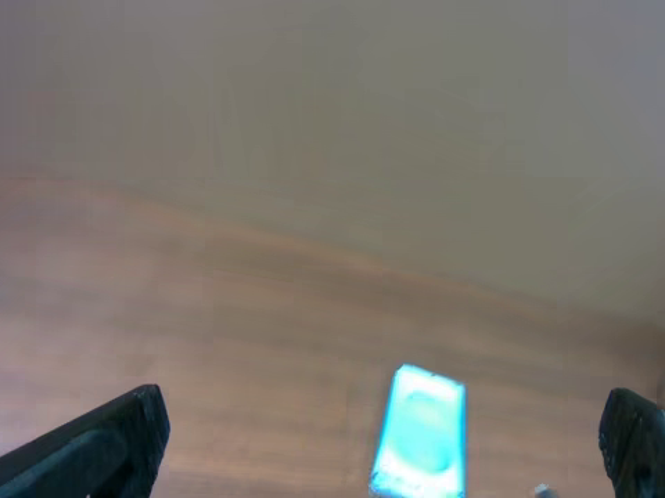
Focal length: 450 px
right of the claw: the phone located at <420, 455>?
yes
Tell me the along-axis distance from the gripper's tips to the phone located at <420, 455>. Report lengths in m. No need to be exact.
0.18 m
